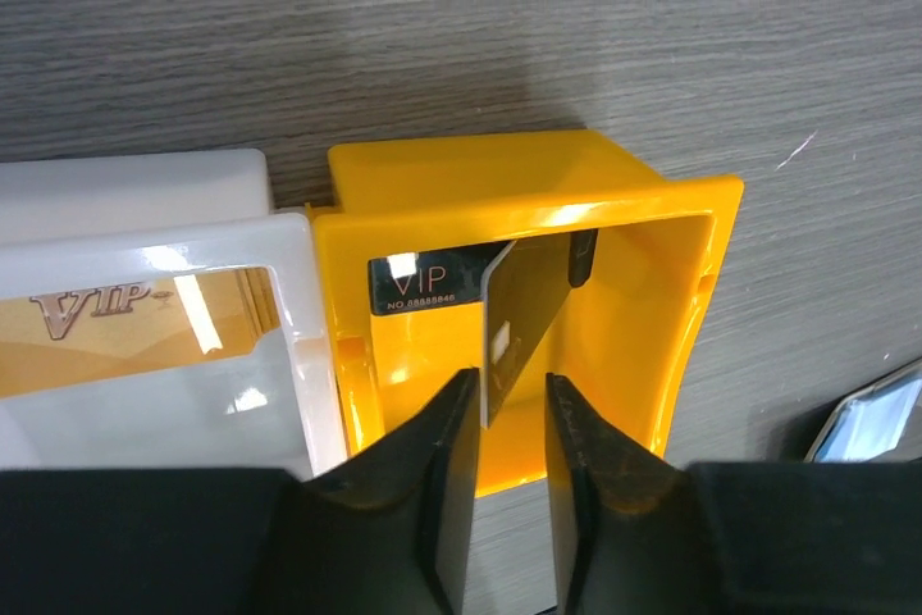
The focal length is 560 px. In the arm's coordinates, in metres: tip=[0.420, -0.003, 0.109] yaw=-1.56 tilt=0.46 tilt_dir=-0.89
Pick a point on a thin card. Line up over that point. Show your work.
Thin card: at (525, 278)
Where the gripper would land: (448, 269)
Error right in the image: about 0.018 m
Error up in the image: about 0.008 m
Image right, in the arm's axes = (cos(yaw), sin(yaw)) = (cos(-1.56), sin(-1.56)) = (0.011, -1.000)
Image up, in the arm's axes = (-sin(yaw), cos(yaw)) = (1.000, 0.011)
Move = error right * image right + error up * image up = 0.018 * (0.011, -1.000) + 0.008 * (1.000, 0.011) = (0.008, -0.018) m
Goal = tip + move = (0.420, -0.003) + (0.008, -0.018) = (0.428, -0.021) m
Length of the move = sqrt(0.008^2 + (-0.018)^2) = 0.01970 m
Lined up already (within 0.02 m)? 0.01970 < 0.02, so yes
